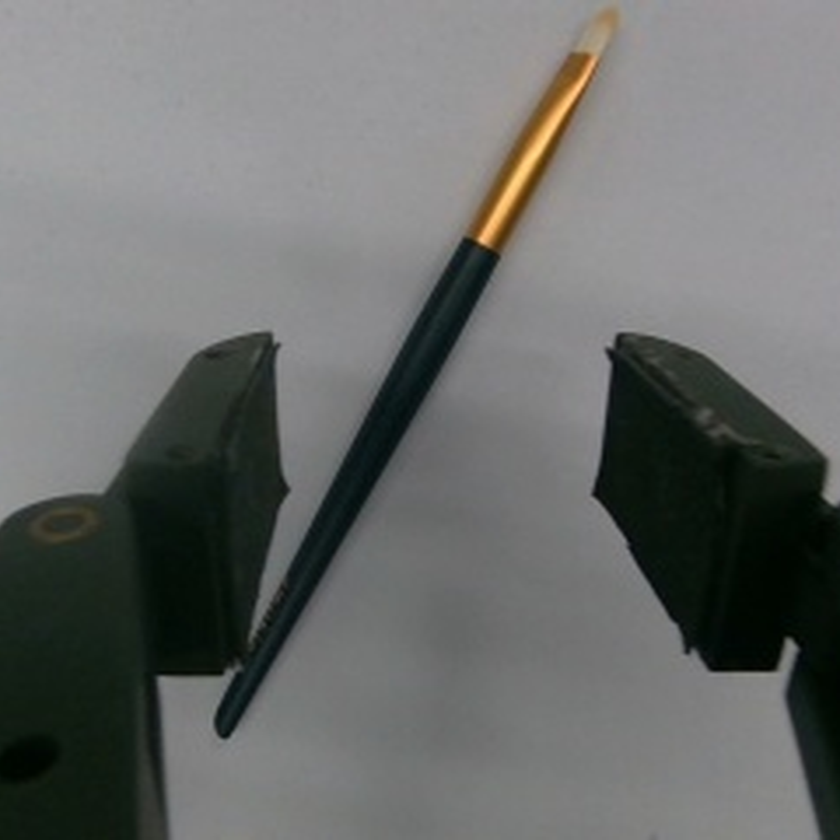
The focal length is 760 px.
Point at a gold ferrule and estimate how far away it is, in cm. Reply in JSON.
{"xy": [523, 166], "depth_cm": 12.8}
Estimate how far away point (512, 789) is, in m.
0.159
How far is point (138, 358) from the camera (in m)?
0.138
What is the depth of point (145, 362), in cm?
13.9
